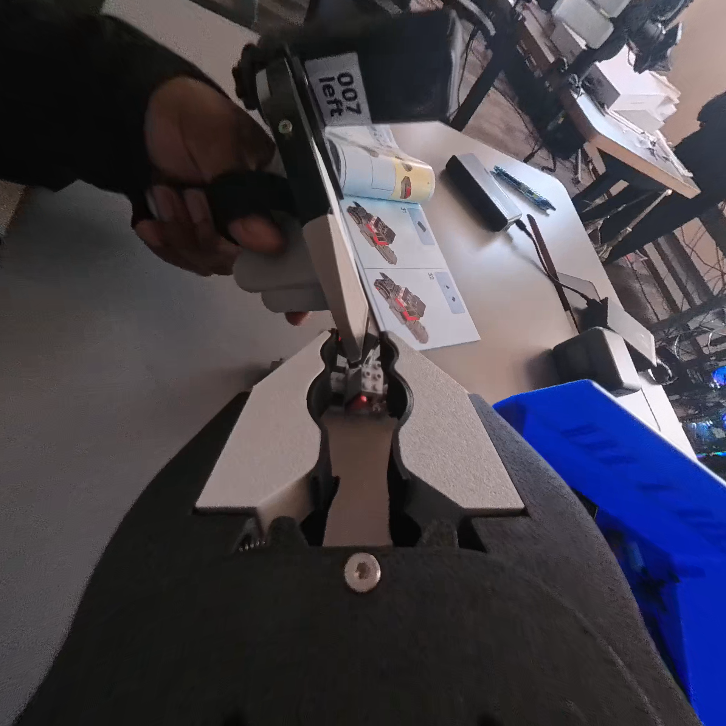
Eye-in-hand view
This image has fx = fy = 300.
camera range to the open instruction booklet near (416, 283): 33 cm
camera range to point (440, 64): 16 cm
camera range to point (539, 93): 106 cm
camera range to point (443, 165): 46 cm
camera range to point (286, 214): 15 cm
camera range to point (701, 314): 207 cm
